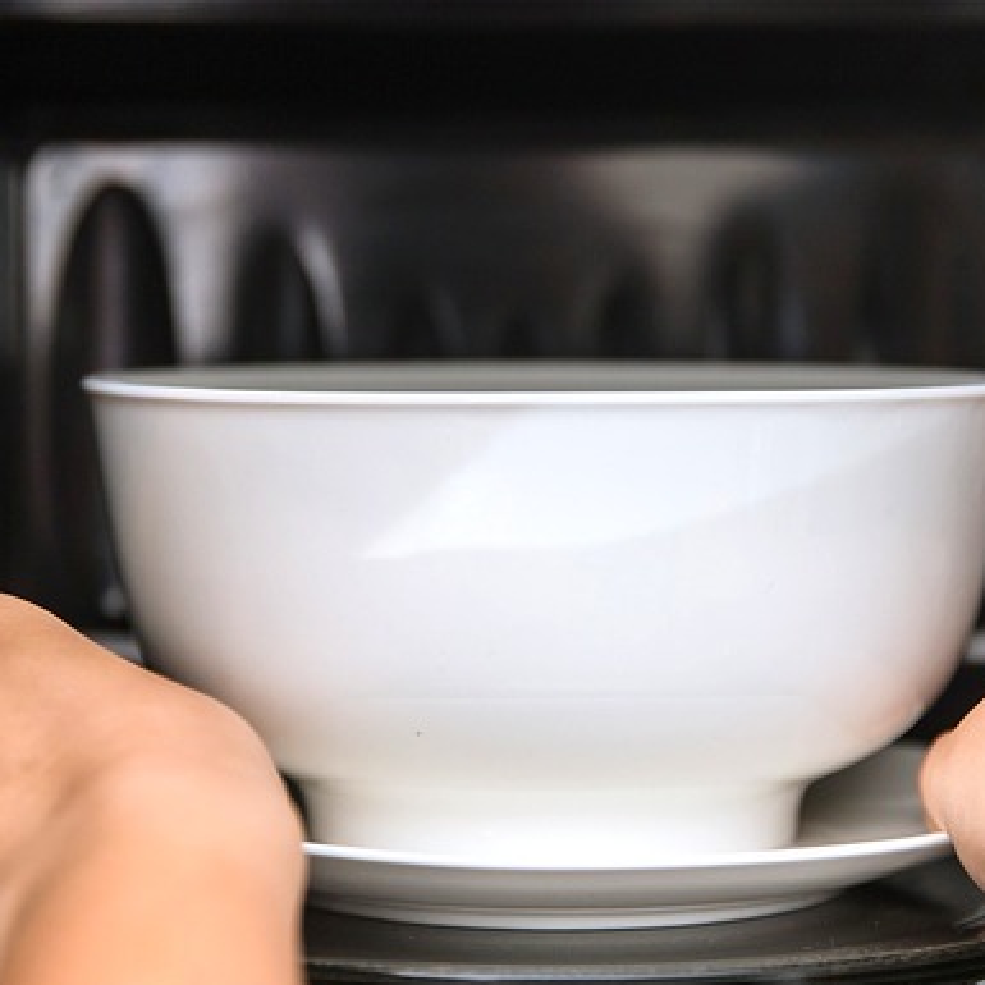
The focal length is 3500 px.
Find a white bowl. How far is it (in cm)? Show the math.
Pixel: (553, 587)
Opposite edges: (124, 579), (976, 587)
Span in pixels = √((976 − 124)² + (587 − 579)²) = 852 px
True span ≈ 16.8 cm
Distance = focal length × true span / span in pixels = 3500 × 16.8 / 852 = 69.0 cm
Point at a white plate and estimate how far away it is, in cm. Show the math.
Pixel: (653, 894)
Opposite edges: (321, 904), (945, 837)
Span in pixels = √((945 − 321)² + (904 − 837)²) = 628 px
True span ≈ 12.6 cm
Distance = focal length × true span / span in pixels = 3500 × 12.6 / 628 = 70.2 cm
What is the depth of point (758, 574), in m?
0.69
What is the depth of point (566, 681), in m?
0.69
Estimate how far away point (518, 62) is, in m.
0.90
